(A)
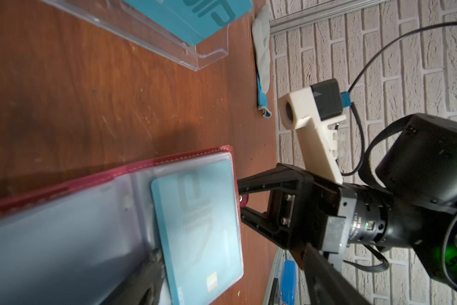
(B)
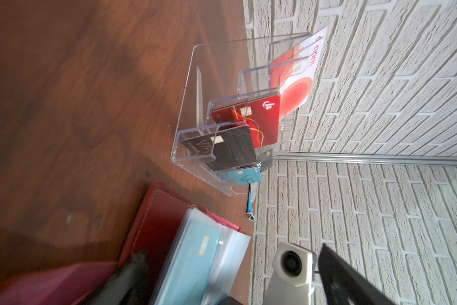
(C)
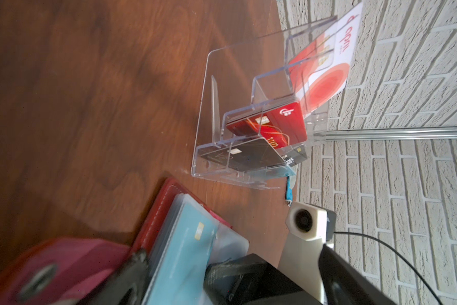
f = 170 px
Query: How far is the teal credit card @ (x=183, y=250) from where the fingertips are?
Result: Distance is 0.038 m.
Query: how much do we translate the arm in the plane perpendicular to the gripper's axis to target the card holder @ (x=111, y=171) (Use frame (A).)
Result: 0.055 m to the left and 0.046 m up should do it.
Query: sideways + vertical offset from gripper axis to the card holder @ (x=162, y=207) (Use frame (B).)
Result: It needs 0.047 m to the left and 0.007 m up.
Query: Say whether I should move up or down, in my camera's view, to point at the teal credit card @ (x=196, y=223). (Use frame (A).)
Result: In the picture, up.
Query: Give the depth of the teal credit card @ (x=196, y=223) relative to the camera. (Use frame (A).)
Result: 0.099 m.
